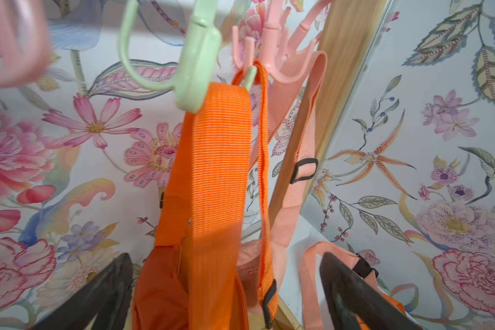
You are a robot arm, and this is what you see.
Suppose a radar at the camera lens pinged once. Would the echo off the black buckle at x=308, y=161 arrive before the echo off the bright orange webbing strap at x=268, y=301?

No

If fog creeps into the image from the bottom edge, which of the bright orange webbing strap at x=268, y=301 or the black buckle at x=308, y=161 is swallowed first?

The bright orange webbing strap

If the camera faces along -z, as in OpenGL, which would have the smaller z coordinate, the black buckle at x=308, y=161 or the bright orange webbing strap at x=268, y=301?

The black buckle

